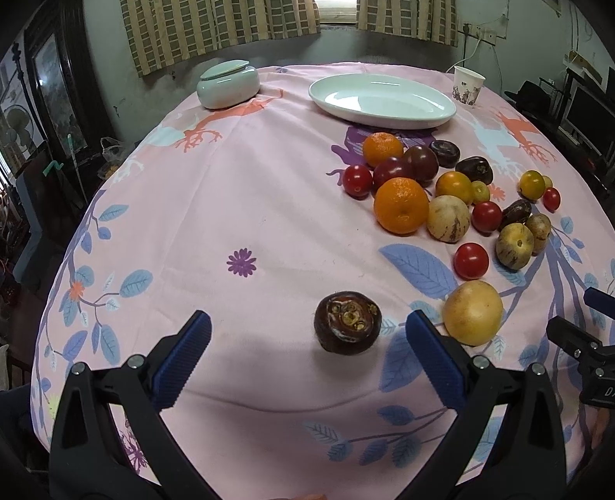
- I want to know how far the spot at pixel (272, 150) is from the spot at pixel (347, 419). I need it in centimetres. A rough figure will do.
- My estimate is 29 cm.
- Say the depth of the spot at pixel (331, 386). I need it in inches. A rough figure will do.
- It's roughly 5 in from the lens.
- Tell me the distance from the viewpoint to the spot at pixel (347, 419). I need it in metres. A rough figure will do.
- 0.12 m or so.
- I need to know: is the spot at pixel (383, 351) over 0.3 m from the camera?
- no
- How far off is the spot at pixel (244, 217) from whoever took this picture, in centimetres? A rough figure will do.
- Approximately 22 cm.
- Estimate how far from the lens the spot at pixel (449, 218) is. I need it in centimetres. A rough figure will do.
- About 17 cm from the camera.
